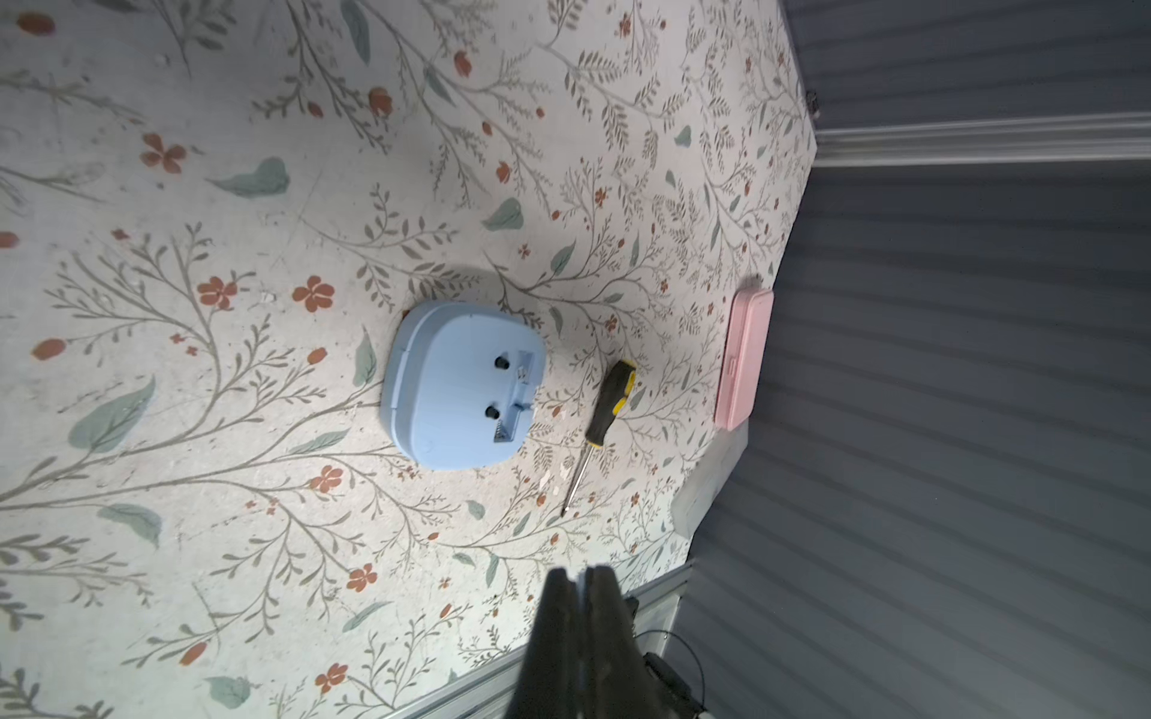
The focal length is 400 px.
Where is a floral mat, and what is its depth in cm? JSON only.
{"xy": [187, 187], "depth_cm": 15.5}
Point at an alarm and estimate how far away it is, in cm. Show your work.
Position in the image: (461, 386)
Endpoints: (440, 470), (481, 306)
Span in pixels = sqrt((481 - 440)^2 + (470 - 306)^2) = 169 px
True span: about 8.9 cm
Depth = focal length * true span / span in pixels = 400 * 8.9 / 169 = 21.1 cm
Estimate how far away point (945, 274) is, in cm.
57.5
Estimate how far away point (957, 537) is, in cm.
52.5
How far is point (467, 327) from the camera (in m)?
0.22
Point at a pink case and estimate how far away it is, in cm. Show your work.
Position in the image: (744, 357)
Endpoints: (729, 430), (755, 283)
Span in pixels = sqrt((755 - 729)^2 + (430 - 283)^2) = 149 px
True span: about 20.4 cm
Depth = focal length * true span / span in pixels = 400 * 20.4 / 149 = 54.8 cm
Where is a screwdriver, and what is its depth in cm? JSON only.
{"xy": [608, 399], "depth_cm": 37.6}
